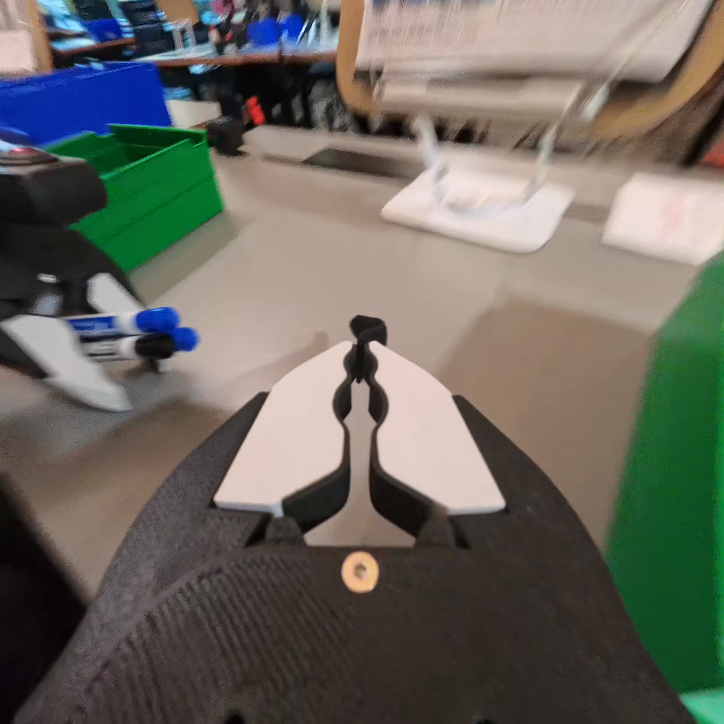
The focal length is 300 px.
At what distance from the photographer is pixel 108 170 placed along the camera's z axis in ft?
1.623

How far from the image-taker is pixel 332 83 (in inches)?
66.58

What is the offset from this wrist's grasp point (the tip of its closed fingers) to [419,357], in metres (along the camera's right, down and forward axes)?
(0.052, 0.003, 0.131)

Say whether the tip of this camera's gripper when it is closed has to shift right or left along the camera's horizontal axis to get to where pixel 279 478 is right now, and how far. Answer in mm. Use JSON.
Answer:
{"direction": "left", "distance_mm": 19}

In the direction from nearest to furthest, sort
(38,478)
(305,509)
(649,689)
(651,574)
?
(649,689) → (305,509) → (651,574) → (38,478)

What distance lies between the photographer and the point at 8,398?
276 millimetres

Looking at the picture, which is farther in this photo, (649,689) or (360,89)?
(360,89)

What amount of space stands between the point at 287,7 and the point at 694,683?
2917 millimetres

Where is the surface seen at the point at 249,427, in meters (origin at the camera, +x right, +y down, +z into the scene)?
(-0.031, 0.018, 0.083)

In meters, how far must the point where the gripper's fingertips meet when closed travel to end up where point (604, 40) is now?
0.314

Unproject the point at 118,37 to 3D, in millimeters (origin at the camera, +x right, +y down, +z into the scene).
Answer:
(-2524, -3360, 3149)

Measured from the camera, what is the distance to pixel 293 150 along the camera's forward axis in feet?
2.132

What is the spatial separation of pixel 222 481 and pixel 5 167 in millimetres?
189

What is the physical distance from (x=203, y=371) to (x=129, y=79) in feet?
2.419

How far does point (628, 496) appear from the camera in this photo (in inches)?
7.22

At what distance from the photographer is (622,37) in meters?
0.227

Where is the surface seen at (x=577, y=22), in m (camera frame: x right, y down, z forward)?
(0.167, -0.264, 0.235)

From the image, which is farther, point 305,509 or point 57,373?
point 57,373

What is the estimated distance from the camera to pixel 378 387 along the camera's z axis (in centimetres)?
10.0

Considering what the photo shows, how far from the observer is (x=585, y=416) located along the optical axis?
0.757ft

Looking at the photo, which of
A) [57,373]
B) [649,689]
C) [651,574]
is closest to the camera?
[649,689]

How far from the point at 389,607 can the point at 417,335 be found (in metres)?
0.260

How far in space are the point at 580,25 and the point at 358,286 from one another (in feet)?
0.887

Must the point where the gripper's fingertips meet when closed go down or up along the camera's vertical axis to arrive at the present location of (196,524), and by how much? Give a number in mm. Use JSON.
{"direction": "down", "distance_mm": 39}

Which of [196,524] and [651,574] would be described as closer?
[196,524]

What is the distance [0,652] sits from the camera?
0.540ft

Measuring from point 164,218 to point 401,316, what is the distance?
0.357 metres
